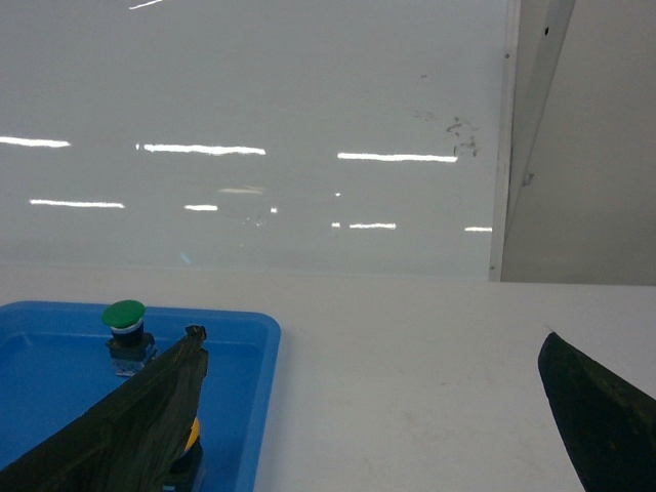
Align with the blue box at (247, 370): left or right? Tell me briefly. Answer: Should be left.
What's the approach distance from the fingertips to the blue box at (247, 370)? Tell me briefly. Answer: 24.1 centimetres more.
